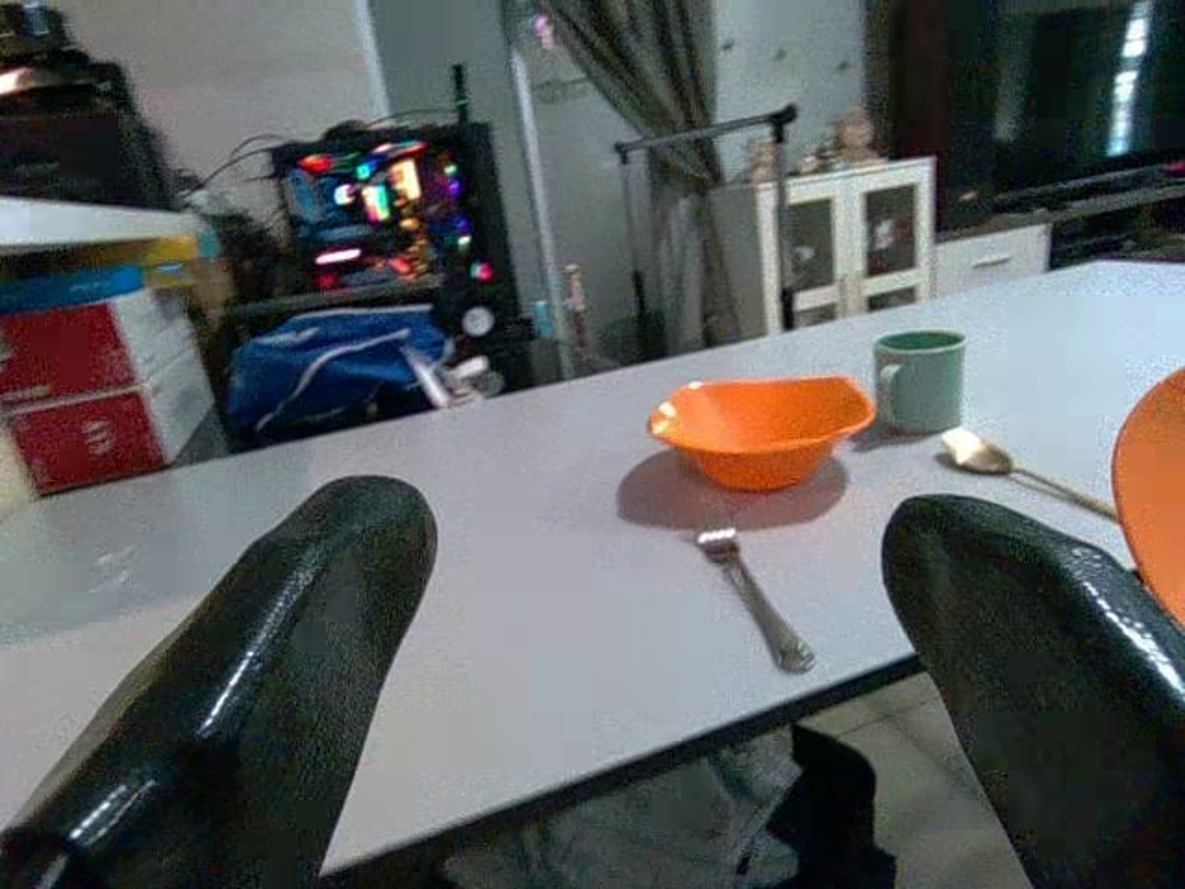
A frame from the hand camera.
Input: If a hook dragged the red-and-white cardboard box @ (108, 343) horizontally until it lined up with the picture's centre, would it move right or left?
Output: Right.
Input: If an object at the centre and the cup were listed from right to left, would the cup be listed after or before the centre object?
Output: Before.
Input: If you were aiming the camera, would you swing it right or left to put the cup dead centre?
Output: Right.
